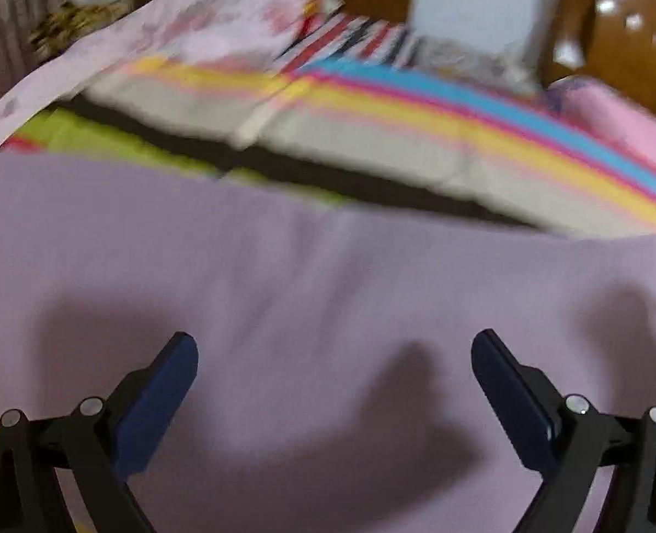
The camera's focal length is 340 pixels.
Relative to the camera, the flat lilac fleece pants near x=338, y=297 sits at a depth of 15 centimetres.
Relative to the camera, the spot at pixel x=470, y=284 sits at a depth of 16 centimetres.
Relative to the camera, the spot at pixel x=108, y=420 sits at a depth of 6 centimetres.
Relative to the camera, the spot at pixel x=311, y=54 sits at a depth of 82 centimetres.
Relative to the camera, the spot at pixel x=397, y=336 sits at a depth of 14 centimetres.
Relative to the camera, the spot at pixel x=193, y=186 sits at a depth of 18 centimetres.
